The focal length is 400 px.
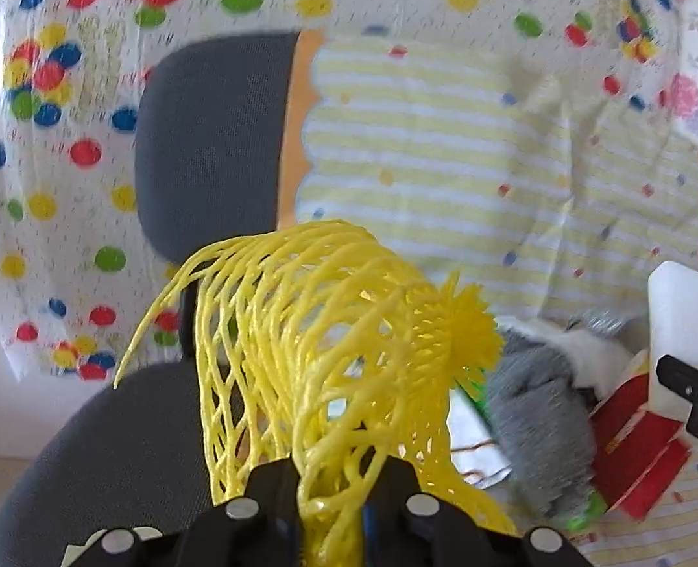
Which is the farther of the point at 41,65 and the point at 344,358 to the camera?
the point at 41,65

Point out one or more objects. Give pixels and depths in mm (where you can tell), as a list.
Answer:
- yellow plastic net bag (305, 339)
- grey cloth (545, 417): 244 mm

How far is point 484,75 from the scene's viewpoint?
1.153ft

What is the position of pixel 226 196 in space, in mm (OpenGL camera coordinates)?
(-121, 89, -380)

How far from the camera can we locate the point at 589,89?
1.859 ft

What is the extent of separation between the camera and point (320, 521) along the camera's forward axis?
7.6cm

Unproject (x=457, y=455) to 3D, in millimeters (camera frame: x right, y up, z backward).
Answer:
(85, -130, -280)

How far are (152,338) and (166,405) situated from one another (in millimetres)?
311

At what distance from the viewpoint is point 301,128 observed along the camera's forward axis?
0.368 metres

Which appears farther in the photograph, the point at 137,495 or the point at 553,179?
the point at 553,179

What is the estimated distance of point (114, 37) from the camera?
15.35 inches

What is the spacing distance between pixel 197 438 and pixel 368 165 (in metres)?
0.289

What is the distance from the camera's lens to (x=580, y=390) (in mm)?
267

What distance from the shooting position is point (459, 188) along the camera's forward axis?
1.195ft

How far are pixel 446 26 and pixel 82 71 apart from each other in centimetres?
50.6

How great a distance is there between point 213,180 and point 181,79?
125 millimetres

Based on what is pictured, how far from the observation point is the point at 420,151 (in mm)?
363

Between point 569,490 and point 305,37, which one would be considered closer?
point 569,490
